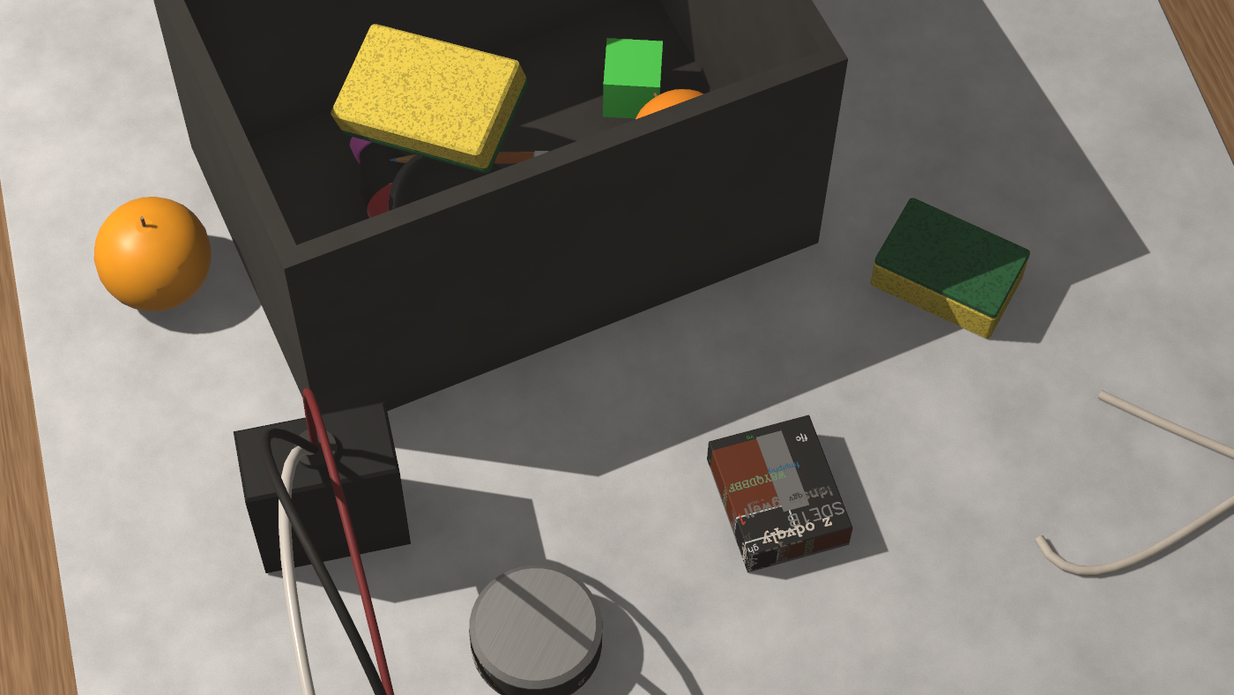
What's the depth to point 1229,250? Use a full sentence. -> The z-distance from the camera to point 1229,250 is 1.68 metres.
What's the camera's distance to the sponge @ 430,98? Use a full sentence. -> Along the camera's viewing axis, the sponge @ 430,98 is 1.58 metres out.
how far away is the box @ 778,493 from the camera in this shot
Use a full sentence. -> The range from the camera to the box @ 778,493 is 1.55 metres.
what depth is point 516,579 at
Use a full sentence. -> Measured from the camera, point 516,579 is 1.51 metres away.
